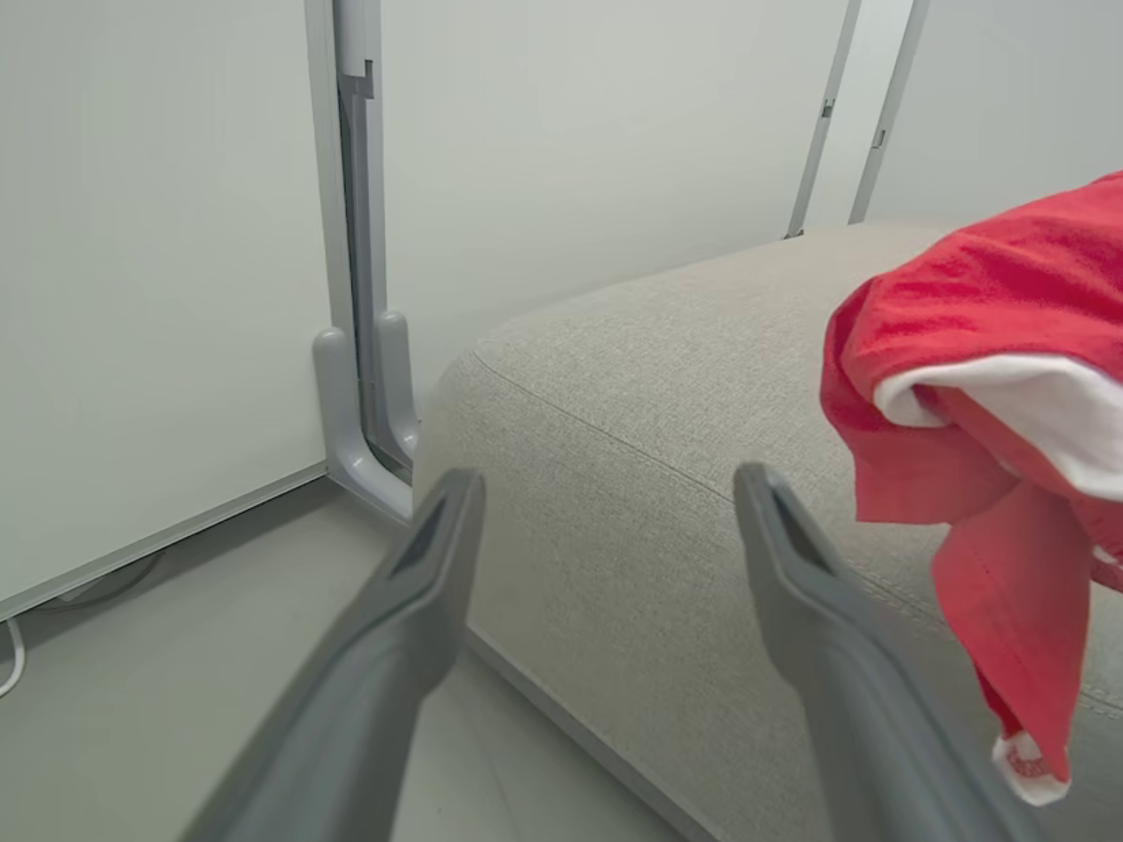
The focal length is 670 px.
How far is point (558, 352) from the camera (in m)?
0.482
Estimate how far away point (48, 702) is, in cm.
55.6
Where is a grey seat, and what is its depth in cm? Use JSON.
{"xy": [609, 404], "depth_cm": 43.5}
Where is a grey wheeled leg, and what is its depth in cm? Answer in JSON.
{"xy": [361, 475], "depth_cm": 77.4}
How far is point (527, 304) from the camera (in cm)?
94.0
